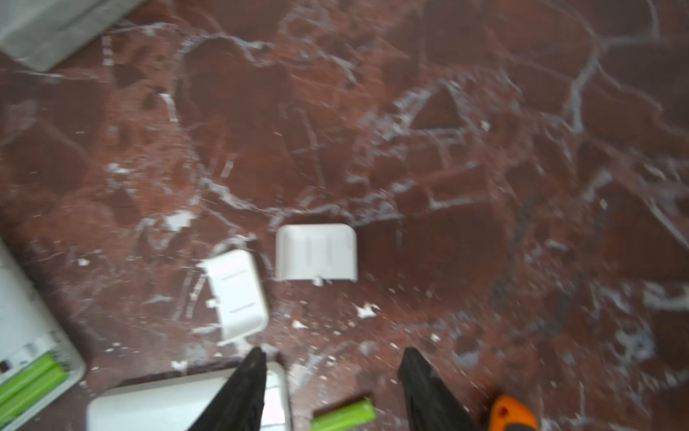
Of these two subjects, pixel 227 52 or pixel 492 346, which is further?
pixel 227 52

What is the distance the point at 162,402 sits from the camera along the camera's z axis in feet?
0.511

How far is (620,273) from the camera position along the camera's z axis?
0.196 metres

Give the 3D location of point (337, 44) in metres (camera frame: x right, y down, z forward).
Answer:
(-0.007, -0.137, 0.215)

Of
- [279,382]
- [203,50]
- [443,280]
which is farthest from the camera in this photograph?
[203,50]

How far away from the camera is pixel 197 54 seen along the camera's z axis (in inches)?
8.26

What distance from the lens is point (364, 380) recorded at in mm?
178

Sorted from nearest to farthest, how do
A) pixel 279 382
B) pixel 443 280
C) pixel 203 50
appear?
pixel 279 382
pixel 443 280
pixel 203 50

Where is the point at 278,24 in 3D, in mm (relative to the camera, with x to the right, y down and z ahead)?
(-59, -156, 216)

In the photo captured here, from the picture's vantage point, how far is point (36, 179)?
0.189 metres

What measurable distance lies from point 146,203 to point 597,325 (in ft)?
1.136

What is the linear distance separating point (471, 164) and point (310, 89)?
0.467ft

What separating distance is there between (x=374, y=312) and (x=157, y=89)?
0.805 feet

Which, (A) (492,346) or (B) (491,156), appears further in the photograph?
(B) (491,156)

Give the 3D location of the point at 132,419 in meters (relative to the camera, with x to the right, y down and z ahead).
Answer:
(-0.137, 0.123, 0.154)

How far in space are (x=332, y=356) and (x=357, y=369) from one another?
2.0 centimetres

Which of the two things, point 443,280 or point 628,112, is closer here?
point 443,280

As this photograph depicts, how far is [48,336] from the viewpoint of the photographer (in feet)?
0.559

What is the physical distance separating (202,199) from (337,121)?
123mm

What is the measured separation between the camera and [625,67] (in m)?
0.220

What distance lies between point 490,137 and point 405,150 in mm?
69

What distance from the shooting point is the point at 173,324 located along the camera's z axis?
178 mm

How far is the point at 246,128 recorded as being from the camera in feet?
0.662
